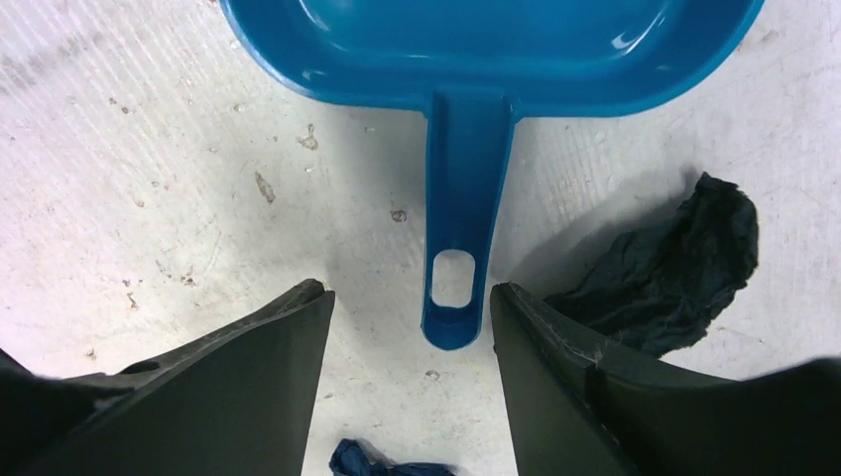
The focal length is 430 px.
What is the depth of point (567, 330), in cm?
9.4
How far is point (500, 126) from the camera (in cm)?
11.4
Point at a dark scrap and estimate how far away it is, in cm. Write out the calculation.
Position in the image: (674, 273)
Endpoints: (631, 231), (710, 322)
Size in the image = √((710 - 631)² + (322 - 231)²) = 121 px
Real size ≈ 4.0 cm
Depth = focal length · real size / size in the image = 430 · 4.0 / 121 = 14.2 cm
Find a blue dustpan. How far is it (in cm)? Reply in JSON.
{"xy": [461, 198], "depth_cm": 12.8}
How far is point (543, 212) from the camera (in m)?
0.141
